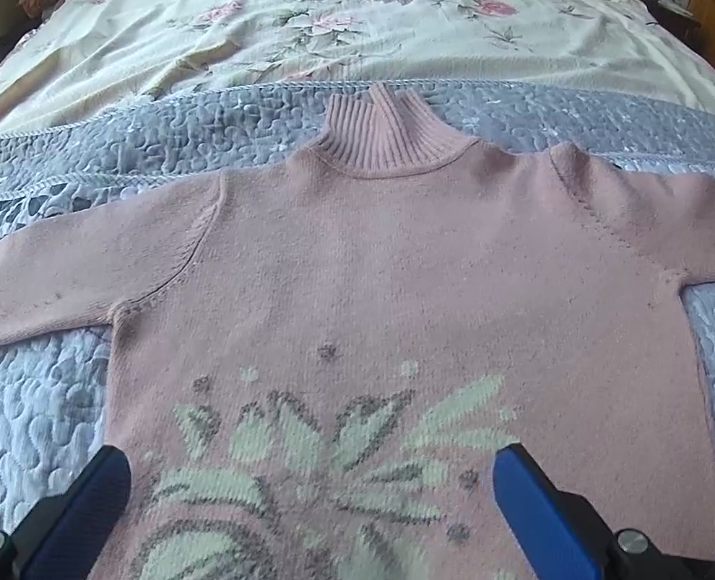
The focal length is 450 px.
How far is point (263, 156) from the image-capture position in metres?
0.46

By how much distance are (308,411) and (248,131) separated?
0.35 m

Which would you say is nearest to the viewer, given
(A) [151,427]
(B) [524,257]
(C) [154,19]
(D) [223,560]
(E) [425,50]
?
(D) [223,560]

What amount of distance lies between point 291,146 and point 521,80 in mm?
335

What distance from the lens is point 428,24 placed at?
0.66 m

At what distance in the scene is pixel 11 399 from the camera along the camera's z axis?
0.25 metres

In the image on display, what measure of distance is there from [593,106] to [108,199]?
1.945 feet

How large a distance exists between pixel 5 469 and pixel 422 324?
1.047 ft

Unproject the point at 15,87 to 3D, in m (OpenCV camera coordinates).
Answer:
(-0.586, -0.381, 0.550)

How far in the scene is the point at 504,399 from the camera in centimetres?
26.8

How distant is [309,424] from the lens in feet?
0.85

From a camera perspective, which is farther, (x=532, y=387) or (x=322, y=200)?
(x=322, y=200)

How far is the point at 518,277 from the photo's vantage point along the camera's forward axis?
33.2cm

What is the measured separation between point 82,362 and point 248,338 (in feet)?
0.43

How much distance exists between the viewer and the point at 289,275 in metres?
0.34

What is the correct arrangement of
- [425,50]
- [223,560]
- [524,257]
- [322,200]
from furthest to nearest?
[425,50]
[322,200]
[524,257]
[223,560]

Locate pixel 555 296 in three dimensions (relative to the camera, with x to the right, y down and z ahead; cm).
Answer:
(15.2, 0.2, 31.8)

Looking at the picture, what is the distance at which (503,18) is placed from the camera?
0.68m

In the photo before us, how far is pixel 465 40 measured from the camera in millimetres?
618

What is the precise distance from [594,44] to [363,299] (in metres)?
0.68

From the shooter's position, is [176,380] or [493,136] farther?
[493,136]

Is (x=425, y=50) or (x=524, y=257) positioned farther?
(x=425, y=50)

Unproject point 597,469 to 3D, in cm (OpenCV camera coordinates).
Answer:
(15.4, 10.7, 23.2)
